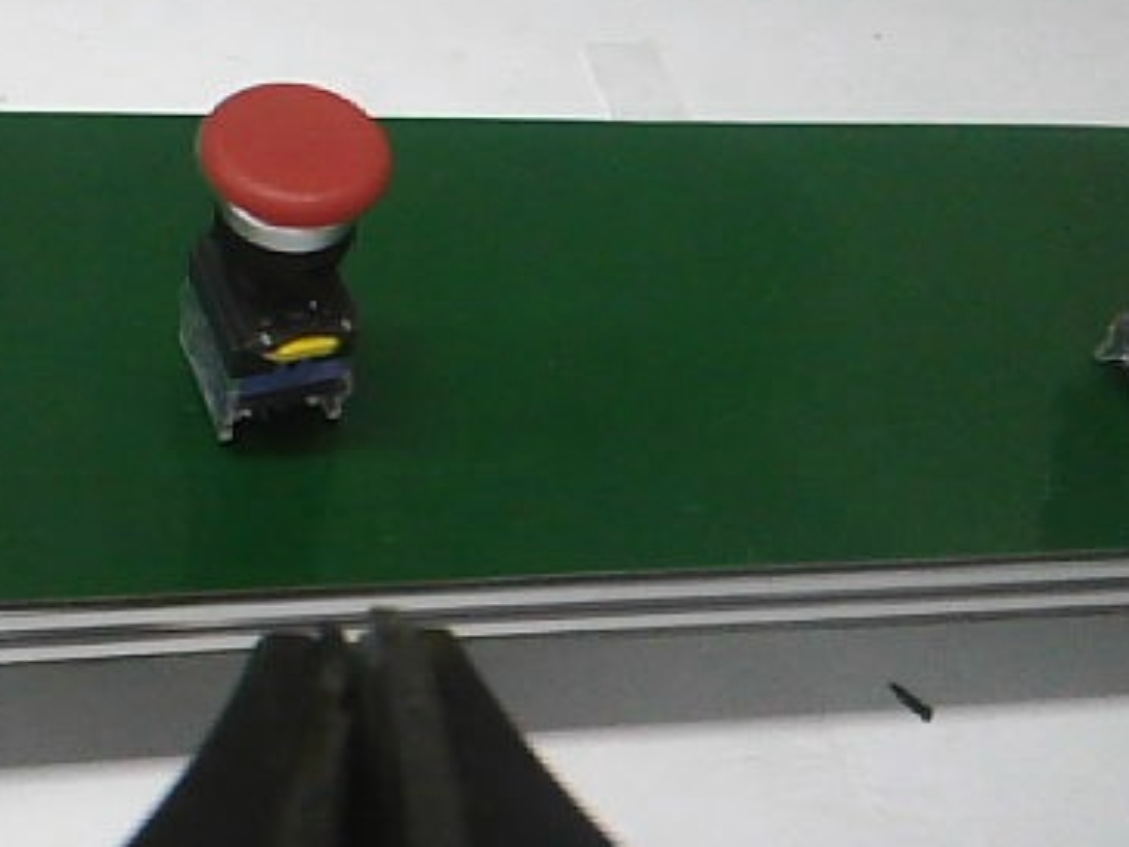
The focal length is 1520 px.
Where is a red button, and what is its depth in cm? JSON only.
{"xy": [293, 153], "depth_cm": 29.4}
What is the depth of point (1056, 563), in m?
0.353
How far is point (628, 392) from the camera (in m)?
0.365
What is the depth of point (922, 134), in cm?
44.9
